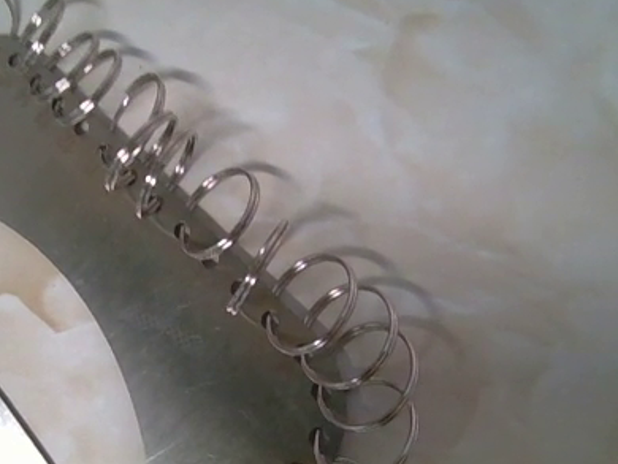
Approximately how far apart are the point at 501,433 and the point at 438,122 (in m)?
0.067

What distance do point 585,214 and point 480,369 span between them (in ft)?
0.124

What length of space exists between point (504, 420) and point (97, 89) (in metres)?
0.125

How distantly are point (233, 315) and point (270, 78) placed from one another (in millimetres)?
57

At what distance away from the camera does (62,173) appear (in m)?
0.156

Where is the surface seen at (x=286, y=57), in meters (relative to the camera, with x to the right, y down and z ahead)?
(-0.006, -0.041, 0.153)

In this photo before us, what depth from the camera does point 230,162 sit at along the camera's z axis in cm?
14.8

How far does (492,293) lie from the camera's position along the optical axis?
12.9 cm

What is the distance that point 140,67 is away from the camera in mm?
160

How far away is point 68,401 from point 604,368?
0.377 ft

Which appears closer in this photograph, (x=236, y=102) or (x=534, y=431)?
(x=534, y=431)

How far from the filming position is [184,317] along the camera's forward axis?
13.9 centimetres

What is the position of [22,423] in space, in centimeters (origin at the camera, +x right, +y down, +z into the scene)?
(-6.8, 4.5, 13.9)

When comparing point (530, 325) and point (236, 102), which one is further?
point (236, 102)

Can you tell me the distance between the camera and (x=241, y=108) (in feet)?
0.497

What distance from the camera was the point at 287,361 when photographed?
0.434ft

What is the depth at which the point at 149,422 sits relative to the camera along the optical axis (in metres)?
0.134

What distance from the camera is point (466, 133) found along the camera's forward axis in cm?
14.0

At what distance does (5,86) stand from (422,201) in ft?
0.376

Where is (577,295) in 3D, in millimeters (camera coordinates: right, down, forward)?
(53, 13, 126)
